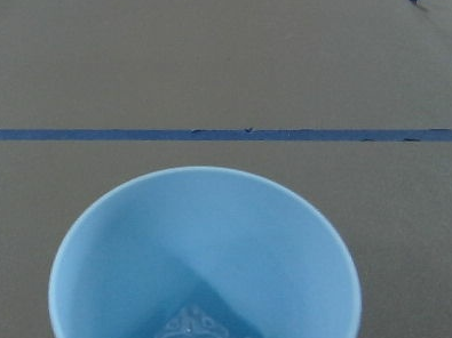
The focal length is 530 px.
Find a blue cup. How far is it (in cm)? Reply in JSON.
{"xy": [216, 238], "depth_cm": 17.3}
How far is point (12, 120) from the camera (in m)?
0.33
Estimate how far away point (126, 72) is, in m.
0.36
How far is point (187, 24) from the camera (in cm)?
40.3
